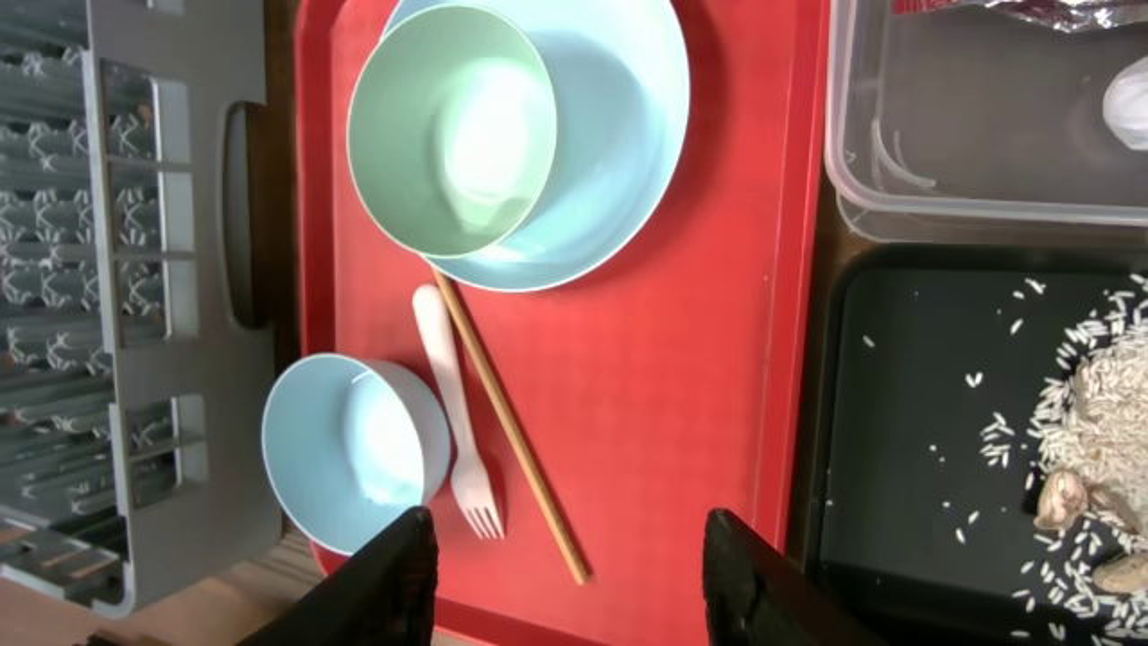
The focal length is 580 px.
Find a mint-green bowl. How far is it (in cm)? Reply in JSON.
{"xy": [452, 124], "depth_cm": 32.8}
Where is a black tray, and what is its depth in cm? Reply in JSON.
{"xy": [926, 585], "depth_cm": 27.0}
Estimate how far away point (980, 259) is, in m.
0.244
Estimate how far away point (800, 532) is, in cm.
28.5
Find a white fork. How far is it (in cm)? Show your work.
Location: (469, 476)
Opposite edges: (422, 286), (484, 537)
Apparent size = sqrt((484 - 422)^2 + (537 - 286)^2) = 259 px
True size ≈ 15.6 cm
Depth = focal length * true size / apparent size = 580 * 15.6 / 259 = 34.9 cm
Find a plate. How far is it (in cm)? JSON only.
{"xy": [612, 43], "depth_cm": 28.8}
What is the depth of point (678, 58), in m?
0.264
